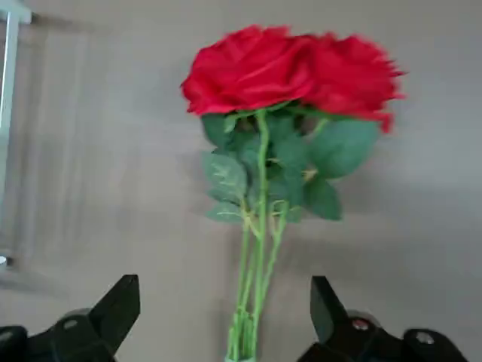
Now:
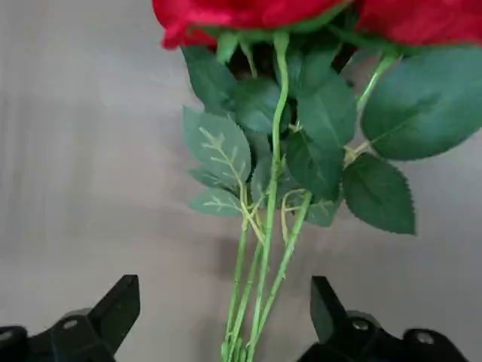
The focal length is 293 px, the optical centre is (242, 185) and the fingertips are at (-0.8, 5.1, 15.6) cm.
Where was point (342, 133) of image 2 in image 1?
[300, 162]
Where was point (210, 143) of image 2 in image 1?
[219, 173]
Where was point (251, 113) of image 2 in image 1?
[246, 152]
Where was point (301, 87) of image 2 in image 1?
[276, 135]
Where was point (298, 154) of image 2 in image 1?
[277, 176]
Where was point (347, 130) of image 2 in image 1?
[303, 161]
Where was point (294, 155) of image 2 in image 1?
[274, 177]
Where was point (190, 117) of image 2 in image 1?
[207, 156]
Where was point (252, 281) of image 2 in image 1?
[253, 267]
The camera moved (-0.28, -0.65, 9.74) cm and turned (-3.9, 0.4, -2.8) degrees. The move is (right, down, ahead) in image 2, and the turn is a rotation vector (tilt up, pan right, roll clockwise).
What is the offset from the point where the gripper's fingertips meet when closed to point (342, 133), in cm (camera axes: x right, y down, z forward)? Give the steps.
Same point in image 1: (300, 162)
Lens distortion: small
Corrected for the turn = (300, 162) rotated by (3.9, -0.4, 2.8) degrees = (300, 145)
Disparity in x = 300 - 342 = -42 px
Pixels from centre = 300 - 242 = 58 px
Depth = (focal length · move right - pixels from centre · move ahead) / disparity = (293 · (-0.28) - 58 · 9.74) / (-42) = (-82.04 - 564.92) / (-42) = -646.96 / (-42) = 15.4 cm
Right of the camera = (x - centre x) · depth / focal length = (342 - 242) · 15.4 / 293 = 5.3 cm
Down from the camera = (y - centre y) · depth / focal length = (133 - 185) · 15.4 / 293 = -2.7 cm
From the fingertips = (right, down, depth) - fingertips = (5.3, -2.7, 15.4) - (-0.8, 5.1, 15.6) = (6.1, -7.8, -0.2) cm
Is that point where the fingertips would close? no
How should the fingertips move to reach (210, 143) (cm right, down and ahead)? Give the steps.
Same point in image 1: (219, 173)
Lens distortion: small
Corrected for the turn = (219, 173) rotated by (3.9, -0.4, 2.8) degrees = (218, 152)
Disparity in y = 152 - 143 = 9 px, too small to triangulate
Depth by eye ≈ 19.6 cm
Right of the camera = (x - centre x) · depth / focal length = (210 - 242) · 19.6 / 293 = -2.1 cm
Down from the camera = (y - centre y) · depth / focal length = (143 - 185) · 19.6 / 293 = -2.8 cm
From the fingertips = (right, down, depth) - fingertips = (-2.1, -2.8, 19.6) - (-0.8, 5.1, 15.6) = (-1.3, -7.9, 4.0) cm
Is that point where the fingertips would close? no
